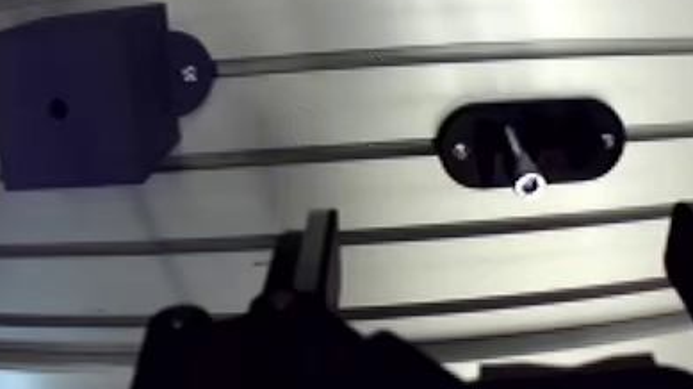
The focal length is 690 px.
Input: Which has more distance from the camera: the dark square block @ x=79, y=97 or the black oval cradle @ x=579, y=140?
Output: The black oval cradle, by depth.
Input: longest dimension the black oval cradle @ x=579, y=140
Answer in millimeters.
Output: 105 mm, roughly.
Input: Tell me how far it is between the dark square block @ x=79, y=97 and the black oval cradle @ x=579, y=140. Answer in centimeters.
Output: Close to 24.3 cm.
